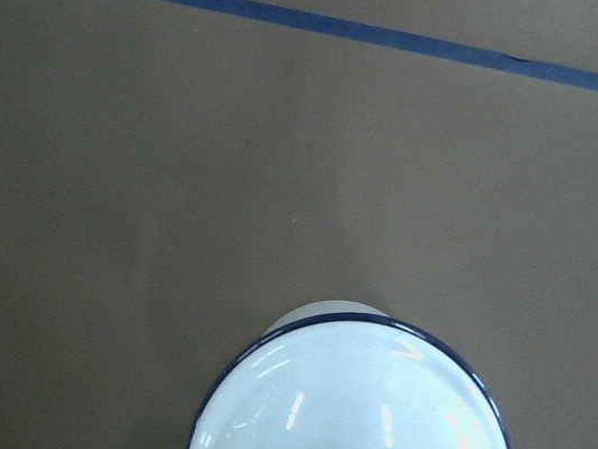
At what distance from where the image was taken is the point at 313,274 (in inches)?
10.82

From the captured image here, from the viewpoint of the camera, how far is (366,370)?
156 mm

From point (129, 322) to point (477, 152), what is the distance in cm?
20.6

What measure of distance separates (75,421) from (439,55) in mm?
274

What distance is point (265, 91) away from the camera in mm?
280

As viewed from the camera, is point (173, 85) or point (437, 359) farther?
point (173, 85)

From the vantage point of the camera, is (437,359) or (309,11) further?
(309,11)

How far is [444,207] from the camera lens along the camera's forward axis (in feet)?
0.898

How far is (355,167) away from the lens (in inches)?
10.87

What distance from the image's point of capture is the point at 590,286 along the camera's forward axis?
269 millimetres

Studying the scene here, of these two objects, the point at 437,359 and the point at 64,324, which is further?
the point at 64,324

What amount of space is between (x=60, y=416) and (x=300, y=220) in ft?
0.534

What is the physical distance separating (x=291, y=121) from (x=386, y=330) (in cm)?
15.4

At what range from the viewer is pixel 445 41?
277 millimetres

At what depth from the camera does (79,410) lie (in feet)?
0.905

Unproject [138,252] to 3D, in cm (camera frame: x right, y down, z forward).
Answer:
(-8.5, 1.5, 27.8)

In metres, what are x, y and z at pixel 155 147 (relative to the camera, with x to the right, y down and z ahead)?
(-0.077, -0.041, 0.280)

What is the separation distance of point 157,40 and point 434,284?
0.199 meters

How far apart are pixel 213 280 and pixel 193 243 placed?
0.022 meters

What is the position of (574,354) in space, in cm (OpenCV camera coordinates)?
(14.5, 6.9, 26.8)

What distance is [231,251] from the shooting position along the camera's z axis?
0.277 metres
